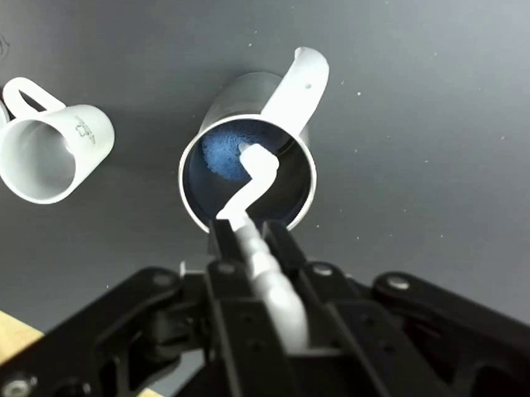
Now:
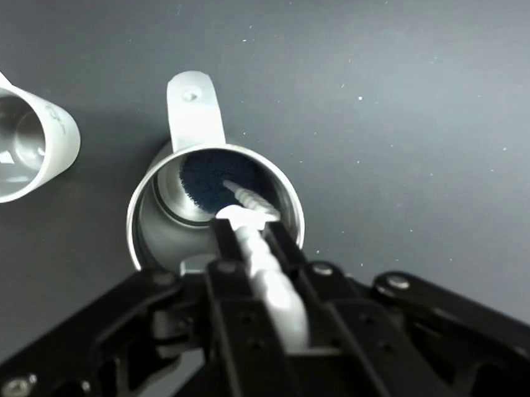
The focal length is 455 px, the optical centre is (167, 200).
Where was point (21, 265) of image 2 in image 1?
[76, 231]
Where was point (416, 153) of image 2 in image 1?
[412, 144]
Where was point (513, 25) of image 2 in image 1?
[521, 18]
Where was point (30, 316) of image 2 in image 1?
[85, 269]
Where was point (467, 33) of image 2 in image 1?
[471, 28]
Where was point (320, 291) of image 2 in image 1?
on the gripper
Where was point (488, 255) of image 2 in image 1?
[480, 235]
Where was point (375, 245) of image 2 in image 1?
[371, 223]
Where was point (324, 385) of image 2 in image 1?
on the gripper
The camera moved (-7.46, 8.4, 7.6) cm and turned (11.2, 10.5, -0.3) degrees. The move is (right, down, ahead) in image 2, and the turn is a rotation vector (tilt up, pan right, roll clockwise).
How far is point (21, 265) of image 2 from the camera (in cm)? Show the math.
In image 1: (76, 231)
Lens distortion: small
With the camera's turn undone = (76, 231) rotated by (-11.2, -10.5, 0.3) degrees = (-21, 327)
Disparity in y = 327 - 265 = 62 px
Pixels from centre = 327 - 200 = 127 px
Depth = (focal length × move down - pixels from centre × move ahead) / disparity = (455 × 8.4 - 127 × 7.6) / 62 = (3822 - 965.2) / 62 = 2856.8 / 62 = 46.1 cm
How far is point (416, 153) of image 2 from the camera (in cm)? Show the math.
In image 1: (412, 144)
Lens distortion: small
With the camera's turn undone = (412, 144) rotated by (-11.2, -10.5, 0.3) degrees = (312, 235)
Disparity in x = 312 - 416 = -104 px
Pixels from centre = 312 - 167 = 145 px
Depth = (focal length × move right - pixels from centre × move ahead) / disparity = (455 × (-7.46) - 145 × 7.6) / (-104) = (-3394.3 - 1102) / (-104) = -4496.3 / (-104) = 43.2 cm
